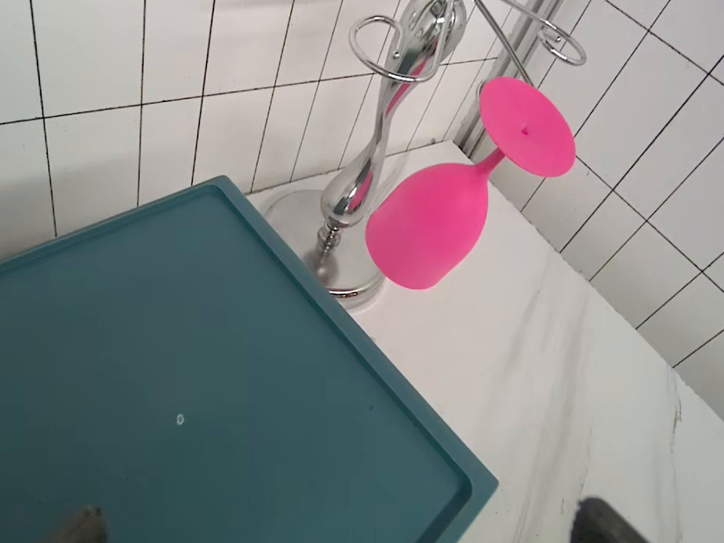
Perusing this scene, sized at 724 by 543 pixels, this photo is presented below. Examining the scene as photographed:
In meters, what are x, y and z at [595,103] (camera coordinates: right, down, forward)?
(0.286, -0.196, 0.660)

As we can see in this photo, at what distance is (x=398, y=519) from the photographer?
8.48 inches

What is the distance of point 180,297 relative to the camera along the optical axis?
0.770 feet

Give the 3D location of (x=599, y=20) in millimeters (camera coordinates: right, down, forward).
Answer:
(278, -280, 623)

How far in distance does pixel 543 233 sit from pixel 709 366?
241 mm

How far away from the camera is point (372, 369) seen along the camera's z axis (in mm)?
246

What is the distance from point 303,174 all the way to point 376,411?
459 mm

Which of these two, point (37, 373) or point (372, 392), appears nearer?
point (37, 373)

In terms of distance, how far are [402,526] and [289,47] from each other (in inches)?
16.40

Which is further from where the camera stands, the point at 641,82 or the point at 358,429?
the point at 641,82

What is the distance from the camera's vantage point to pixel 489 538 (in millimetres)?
462

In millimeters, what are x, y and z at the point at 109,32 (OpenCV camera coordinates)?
(-191, -169, 371)

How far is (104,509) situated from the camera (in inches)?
7.07

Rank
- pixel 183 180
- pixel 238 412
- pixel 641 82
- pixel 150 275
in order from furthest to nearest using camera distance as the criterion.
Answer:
pixel 641 82, pixel 183 180, pixel 150 275, pixel 238 412

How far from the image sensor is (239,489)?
199mm

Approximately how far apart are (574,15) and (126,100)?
0.53m

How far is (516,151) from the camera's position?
329mm

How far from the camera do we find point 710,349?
662mm

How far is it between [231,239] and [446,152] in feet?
1.87

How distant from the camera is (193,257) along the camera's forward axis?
0.818ft

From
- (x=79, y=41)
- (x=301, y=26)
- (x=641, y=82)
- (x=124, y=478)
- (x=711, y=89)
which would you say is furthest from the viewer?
(x=641, y=82)

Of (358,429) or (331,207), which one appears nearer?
(358,429)

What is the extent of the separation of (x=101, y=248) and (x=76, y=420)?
0.08 metres
